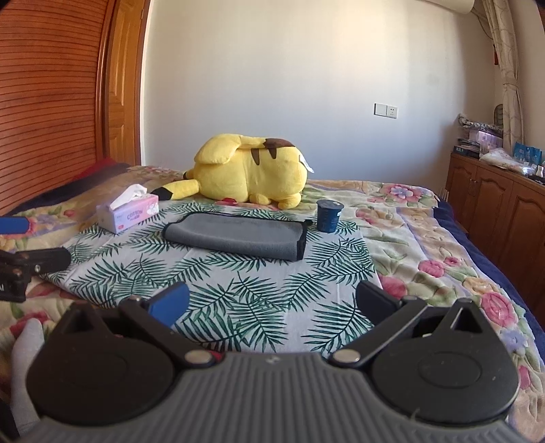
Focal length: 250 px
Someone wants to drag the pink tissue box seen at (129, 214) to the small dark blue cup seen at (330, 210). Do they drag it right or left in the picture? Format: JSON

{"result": "right"}

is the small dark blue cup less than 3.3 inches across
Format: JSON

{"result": true}

